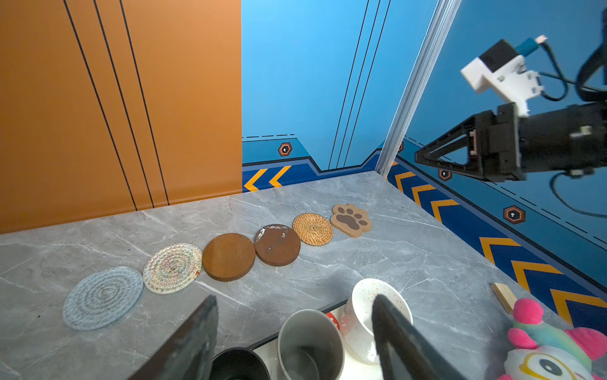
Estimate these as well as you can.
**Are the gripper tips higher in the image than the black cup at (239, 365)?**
Yes.

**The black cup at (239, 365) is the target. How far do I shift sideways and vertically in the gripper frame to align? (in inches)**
To line the gripper up with the black cup at (239, 365) in its own frame, it should move 2.7 in left and 8.8 in down.

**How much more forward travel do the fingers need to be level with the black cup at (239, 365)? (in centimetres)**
Close to 8.7 cm.

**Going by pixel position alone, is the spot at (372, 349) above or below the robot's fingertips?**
In the image, the spot at (372, 349) is below the robot's fingertips.

